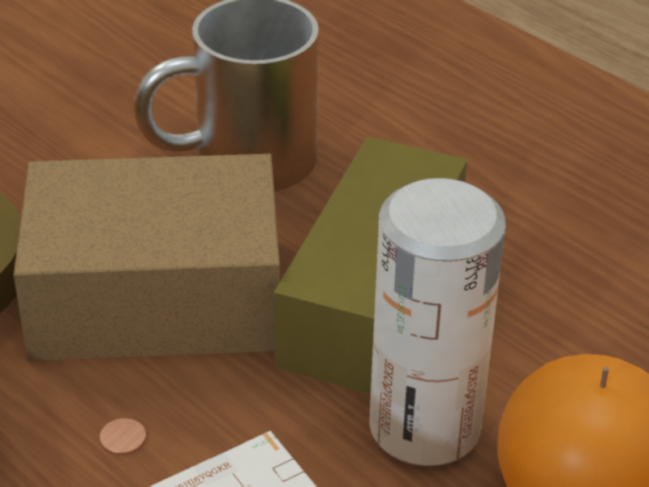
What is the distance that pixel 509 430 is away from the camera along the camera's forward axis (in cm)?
64.2

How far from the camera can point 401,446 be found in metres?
0.686

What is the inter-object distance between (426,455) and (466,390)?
0.042 meters

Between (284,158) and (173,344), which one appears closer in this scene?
(173,344)

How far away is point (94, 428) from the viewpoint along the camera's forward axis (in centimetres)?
71.1

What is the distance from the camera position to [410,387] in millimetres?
659

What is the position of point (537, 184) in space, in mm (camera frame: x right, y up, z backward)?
(122, 34, -859)

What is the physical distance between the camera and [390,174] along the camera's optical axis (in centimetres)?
78.2

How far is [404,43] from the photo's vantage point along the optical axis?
97.1 centimetres

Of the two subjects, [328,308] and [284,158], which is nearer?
[328,308]

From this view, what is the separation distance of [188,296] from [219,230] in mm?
36

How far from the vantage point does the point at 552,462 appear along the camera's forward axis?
0.622 meters

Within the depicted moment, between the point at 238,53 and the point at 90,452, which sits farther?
the point at 238,53

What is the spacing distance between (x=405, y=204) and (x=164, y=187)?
0.173 metres

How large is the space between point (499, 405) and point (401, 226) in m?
0.147

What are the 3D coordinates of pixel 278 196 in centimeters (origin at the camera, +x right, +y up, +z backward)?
(-2.6, 2.7, -84.8)

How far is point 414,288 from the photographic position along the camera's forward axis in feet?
2.041
